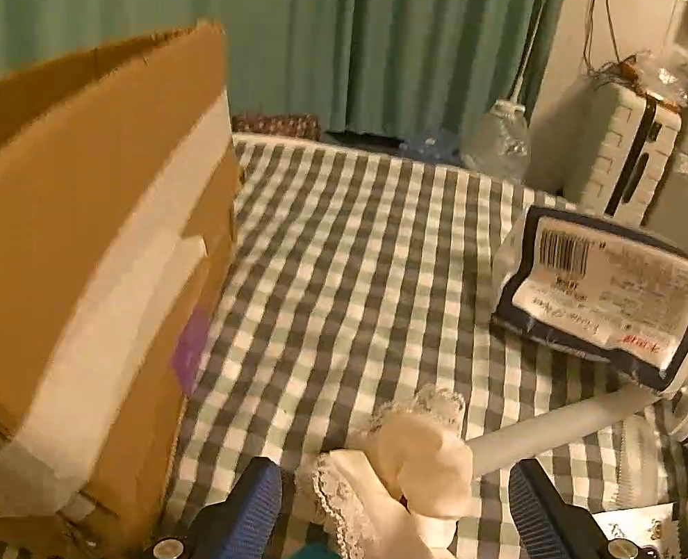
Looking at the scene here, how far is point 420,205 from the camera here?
0.32 m

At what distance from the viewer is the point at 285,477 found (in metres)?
0.17

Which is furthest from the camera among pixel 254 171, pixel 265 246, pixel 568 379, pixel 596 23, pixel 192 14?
pixel 596 23

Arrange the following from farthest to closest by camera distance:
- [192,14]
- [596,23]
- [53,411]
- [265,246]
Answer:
[596,23] > [192,14] > [265,246] > [53,411]

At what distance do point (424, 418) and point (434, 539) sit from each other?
0.141 ft

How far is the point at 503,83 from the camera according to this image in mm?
1622

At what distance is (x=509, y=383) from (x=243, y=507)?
0.529 ft

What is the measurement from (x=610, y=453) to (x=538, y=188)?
183.9cm

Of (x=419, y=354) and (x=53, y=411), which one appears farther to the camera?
(x=419, y=354)

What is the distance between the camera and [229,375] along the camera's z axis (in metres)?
0.21

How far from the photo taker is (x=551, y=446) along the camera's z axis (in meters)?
0.17

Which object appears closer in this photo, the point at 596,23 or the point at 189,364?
the point at 189,364

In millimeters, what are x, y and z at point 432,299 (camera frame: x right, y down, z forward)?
(52, 11, 249)

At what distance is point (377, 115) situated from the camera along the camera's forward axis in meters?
1.94

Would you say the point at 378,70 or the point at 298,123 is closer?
the point at 298,123

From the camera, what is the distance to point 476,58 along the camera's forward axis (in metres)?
1.60

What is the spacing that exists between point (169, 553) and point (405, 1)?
198.9 cm

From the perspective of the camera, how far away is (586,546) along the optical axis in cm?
6.2

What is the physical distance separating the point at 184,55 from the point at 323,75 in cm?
181.8

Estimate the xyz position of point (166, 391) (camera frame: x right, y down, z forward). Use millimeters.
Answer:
(-71, 41, 153)

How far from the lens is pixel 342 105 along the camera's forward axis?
1905 mm

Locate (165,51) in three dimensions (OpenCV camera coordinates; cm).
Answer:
(-6.7, -8.7, 13.2)

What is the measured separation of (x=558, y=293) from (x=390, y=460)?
0.14m
